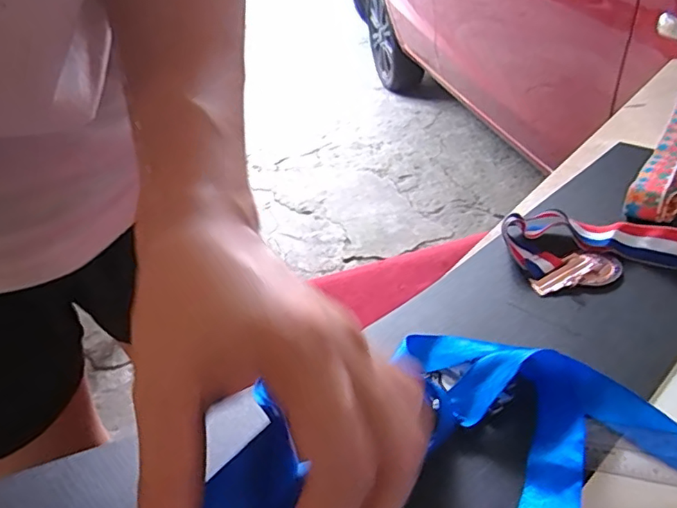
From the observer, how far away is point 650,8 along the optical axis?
0.902 m

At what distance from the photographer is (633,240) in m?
0.369

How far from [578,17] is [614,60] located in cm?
32.5

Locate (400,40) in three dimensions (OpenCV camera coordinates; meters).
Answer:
(0.278, -0.937, 2.466)

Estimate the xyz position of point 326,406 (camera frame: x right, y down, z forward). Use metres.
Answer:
(-0.003, 0.045, 0.162)

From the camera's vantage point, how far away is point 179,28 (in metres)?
0.322

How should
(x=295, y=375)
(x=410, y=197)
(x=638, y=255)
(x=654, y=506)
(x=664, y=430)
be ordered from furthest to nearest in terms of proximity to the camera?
(x=410, y=197), (x=638, y=255), (x=664, y=430), (x=654, y=506), (x=295, y=375)

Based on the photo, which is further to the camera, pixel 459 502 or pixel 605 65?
pixel 605 65

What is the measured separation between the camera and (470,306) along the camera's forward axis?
1.170 feet

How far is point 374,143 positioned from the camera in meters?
2.373

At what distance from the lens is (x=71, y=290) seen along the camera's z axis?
44.6cm

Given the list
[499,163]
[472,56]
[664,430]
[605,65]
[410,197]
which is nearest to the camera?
[664,430]

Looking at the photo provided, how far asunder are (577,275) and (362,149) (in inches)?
78.61

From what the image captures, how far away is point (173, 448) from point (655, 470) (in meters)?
0.210

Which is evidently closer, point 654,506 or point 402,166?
point 654,506

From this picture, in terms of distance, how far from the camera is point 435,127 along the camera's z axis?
2.482m

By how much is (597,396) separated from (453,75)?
1764 mm

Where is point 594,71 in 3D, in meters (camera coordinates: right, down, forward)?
(0.708, -0.503, 1.497)

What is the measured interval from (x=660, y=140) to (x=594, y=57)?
1.179 m

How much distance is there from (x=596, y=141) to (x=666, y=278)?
217 millimetres

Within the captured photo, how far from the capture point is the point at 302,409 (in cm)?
16.3

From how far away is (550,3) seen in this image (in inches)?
72.90

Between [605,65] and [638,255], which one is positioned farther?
[605,65]
